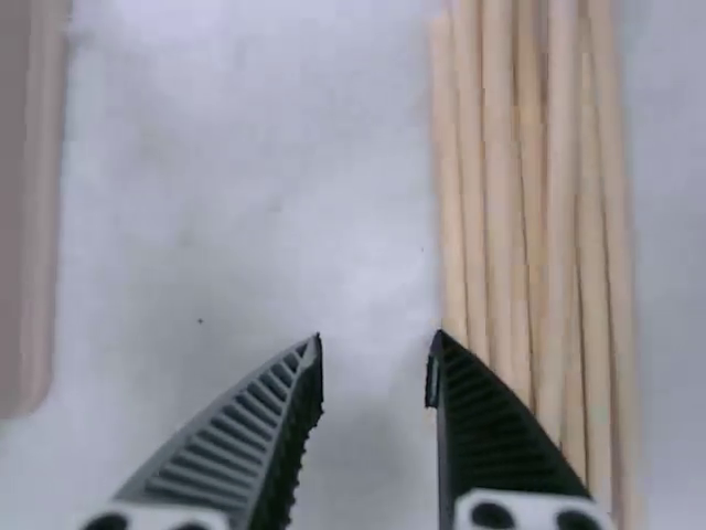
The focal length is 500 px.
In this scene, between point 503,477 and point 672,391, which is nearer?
point 503,477

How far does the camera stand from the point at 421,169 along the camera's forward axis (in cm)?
12.4

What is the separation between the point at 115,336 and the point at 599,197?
0.451 ft

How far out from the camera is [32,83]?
4.91 inches

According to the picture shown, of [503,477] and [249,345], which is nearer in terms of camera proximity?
[503,477]

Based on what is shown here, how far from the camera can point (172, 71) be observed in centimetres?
12.4

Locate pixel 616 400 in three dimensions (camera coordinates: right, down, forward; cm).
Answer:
(7.0, 3.6, 13.4)

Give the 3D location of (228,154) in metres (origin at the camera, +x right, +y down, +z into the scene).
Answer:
(-0.032, -0.029, 0.129)

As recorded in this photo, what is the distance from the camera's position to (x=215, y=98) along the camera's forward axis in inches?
4.92

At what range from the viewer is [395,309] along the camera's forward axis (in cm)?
13.5

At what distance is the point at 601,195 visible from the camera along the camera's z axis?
11.9 cm

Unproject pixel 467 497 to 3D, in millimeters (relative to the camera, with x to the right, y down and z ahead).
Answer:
(18, 37, 80)

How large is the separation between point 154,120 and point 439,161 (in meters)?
0.073

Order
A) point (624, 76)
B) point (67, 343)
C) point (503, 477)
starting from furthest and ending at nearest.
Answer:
point (67, 343) > point (624, 76) > point (503, 477)

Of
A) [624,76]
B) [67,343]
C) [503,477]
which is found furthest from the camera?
[67,343]

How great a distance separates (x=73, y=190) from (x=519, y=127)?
0.386 ft

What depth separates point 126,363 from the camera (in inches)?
5.92

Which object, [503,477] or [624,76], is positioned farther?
[624,76]

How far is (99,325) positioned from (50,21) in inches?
3.21

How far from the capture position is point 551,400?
132 millimetres

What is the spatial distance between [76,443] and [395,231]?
12.3 centimetres

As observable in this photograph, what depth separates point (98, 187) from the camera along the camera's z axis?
0.135m

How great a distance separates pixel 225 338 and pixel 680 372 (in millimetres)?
123
